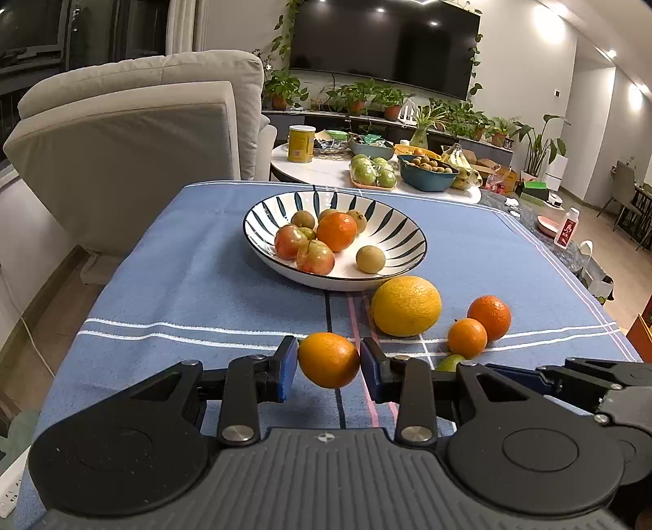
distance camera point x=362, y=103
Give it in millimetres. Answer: 2237 mm
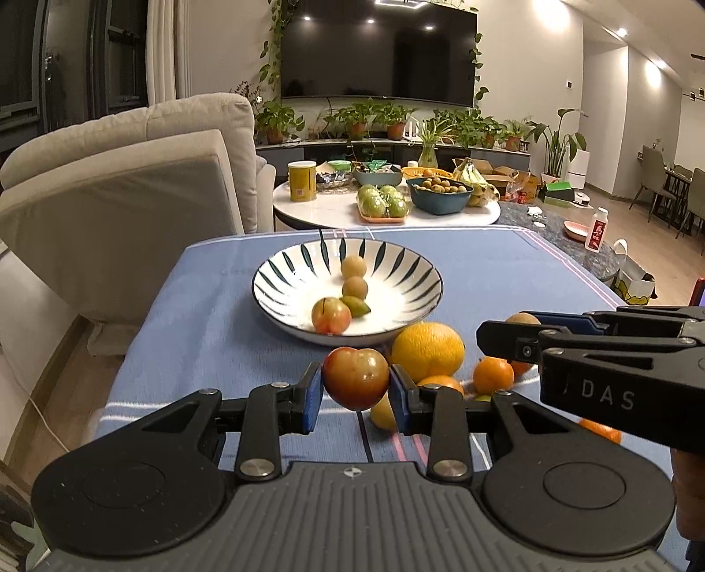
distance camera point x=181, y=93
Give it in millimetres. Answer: 1851 mm
